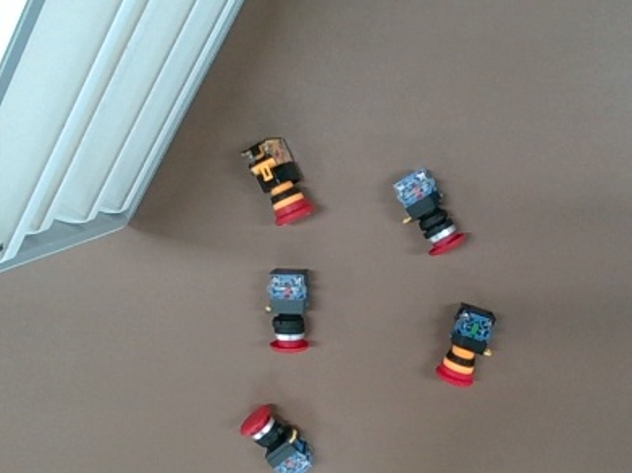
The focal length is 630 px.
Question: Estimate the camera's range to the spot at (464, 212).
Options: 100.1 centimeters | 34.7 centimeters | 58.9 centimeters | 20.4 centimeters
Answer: 58.9 centimeters

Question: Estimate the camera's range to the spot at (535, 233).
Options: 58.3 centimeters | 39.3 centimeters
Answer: 58.3 centimeters

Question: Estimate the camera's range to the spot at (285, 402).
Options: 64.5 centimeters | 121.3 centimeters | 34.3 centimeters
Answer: 64.5 centimeters

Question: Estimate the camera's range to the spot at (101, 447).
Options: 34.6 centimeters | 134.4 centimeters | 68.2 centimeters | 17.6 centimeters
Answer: 68.2 centimeters

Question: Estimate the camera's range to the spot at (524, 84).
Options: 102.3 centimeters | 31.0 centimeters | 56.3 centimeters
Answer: 56.3 centimeters

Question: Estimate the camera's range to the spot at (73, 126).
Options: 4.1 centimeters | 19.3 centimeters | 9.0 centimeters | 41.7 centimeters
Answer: 41.7 centimeters

